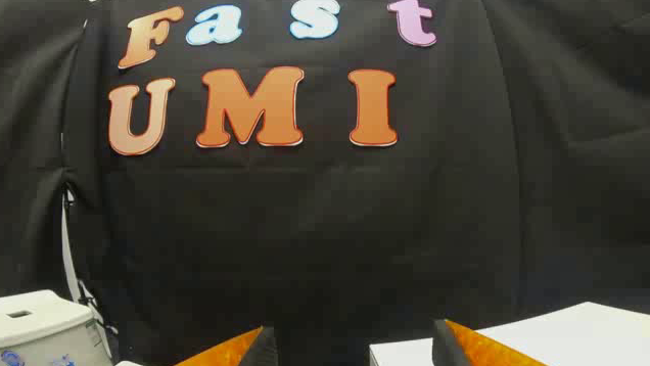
Taking the white drawer cabinet at [594, 350] as the closer one, how much farther is pixel [102, 236]? Reply in plain English.
=> Depth-wise, pixel [102, 236] exceeds the white drawer cabinet at [594, 350] by 872 millimeters.
Who is nearer to the camera, pixel [604, 344] or pixel [360, 49]? Reply in plain English.
=> Comparing pixel [604, 344] and pixel [360, 49], the smaller distance from the camera belongs to pixel [604, 344].
I want the depth gap: how far behind pixel [617, 255] is pixel [165, 48]? Reply in plain English.
=> The depth offset of pixel [165, 48] relative to pixel [617, 255] is 518 millimeters.
I'd like the distance from the camera to pixel [105, 198]. Reply in plain English.
=> In this image, the depth of pixel [105, 198] is roughly 1186 millimeters.
